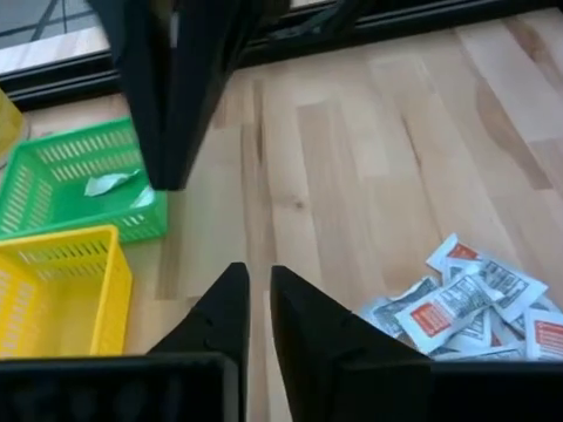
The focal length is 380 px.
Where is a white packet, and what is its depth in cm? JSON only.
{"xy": [436, 317], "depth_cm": 23.5}
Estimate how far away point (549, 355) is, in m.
0.217
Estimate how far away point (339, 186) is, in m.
0.323
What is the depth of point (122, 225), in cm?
30.4
